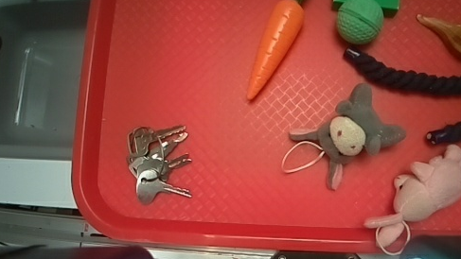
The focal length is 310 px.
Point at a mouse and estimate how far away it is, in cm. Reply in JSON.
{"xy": [345, 136], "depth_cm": 26.8}
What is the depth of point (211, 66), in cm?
30.5
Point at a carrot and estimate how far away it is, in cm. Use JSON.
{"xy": [277, 39], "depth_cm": 29.4}
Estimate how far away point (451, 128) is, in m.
0.284
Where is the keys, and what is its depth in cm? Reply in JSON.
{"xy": [154, 164], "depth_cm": 29.5}
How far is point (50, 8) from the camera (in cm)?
33.3
